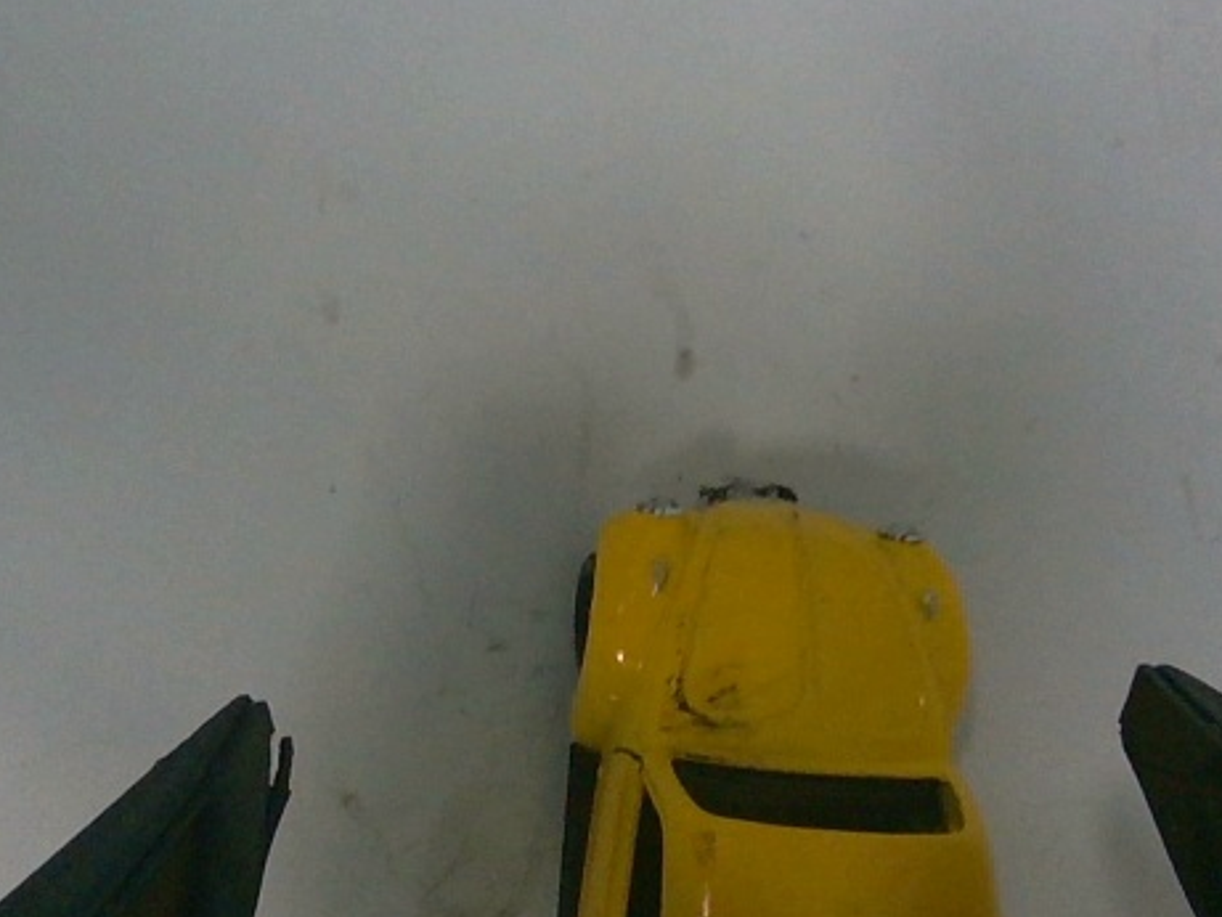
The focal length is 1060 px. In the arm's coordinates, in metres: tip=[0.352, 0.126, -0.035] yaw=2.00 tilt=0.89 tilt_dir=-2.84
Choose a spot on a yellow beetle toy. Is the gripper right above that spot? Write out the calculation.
Yellow beetle toy: pixel (783, 828)
Spot straight below the gripper: (650, 706)
Gap right in the picture ≈ 0.010 m
Gap up in the picture ≈ -0.011 m
Picture right, in the arm's axes = (cos(yaw), sin(yaw)) = (cos(2.00), sin(2.00)) = (-0.416, 0.909)
Picture up, in the arm's axes = (-sin(yaw), cos(yaw)) = (-0.909, -0.416)
Move = gap right × picture right + gap up × picture up = 0.010 × (-0.416, 0.909) + (-0.011) × (-0.909, -0.416) = (0.006, 0.014) m
Goal = tip + move = (0.352, 0.126) + (0.006, 0.014) = (0.358, 0.140) m
Length of the move = √(0.006² + 0.014²) = 0.015 m
Lined up (within 0.02 m)? 0.015 < 0.02, so yes
